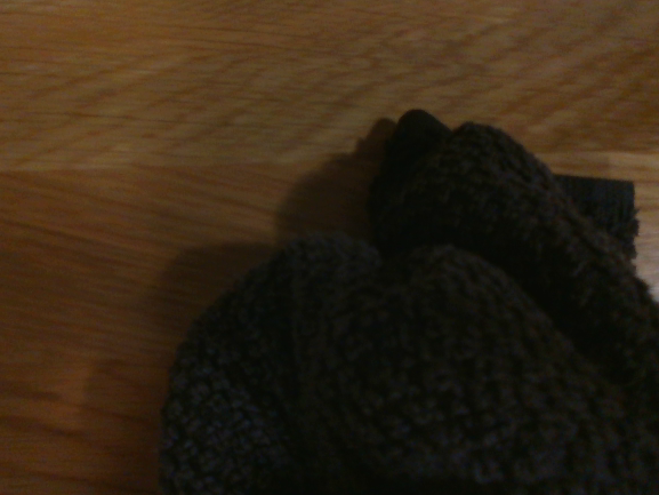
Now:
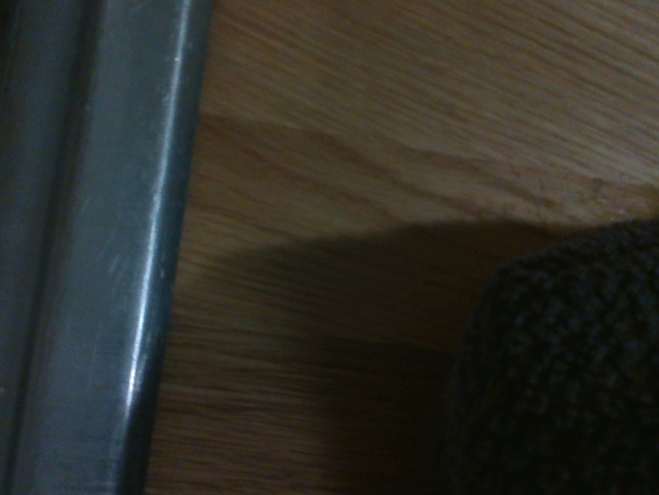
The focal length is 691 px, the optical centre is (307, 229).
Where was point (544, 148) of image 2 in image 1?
[46, 342]
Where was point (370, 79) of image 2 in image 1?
out of view
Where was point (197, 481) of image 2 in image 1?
out of view
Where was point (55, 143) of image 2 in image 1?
out of view
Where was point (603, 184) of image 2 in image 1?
[115, 367]
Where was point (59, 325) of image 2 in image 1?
out of view
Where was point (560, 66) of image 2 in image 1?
[57, 255]
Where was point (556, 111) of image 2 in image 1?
[57, 302]
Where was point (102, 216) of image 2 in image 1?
out of view
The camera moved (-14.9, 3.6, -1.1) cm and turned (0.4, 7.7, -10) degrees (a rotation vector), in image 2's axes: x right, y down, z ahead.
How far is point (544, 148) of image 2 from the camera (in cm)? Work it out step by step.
Match in image 1: (46, 342)
Lens distortion: small
Without the rotation = (46, 342) rotated by (-0.4, -7.7, 10) degrees = (-84, 296)
Disparity in x = -84 - 544 = -628 px
Pixels from centre = -84 - 307 = -391 px
Depth = (focal length · move right - pixels from centre · move ahead) / disparity = (691 · (-14.9) - (-391) · (-1.1)) / (-628) = (-10295.9 - 430.1) / (-628) = -10726 / (-628) = 17.1 cm
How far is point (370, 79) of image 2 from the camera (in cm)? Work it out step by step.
Match in image 1: out of view, so can't triangulate
Depth ≈ 16.6 cm
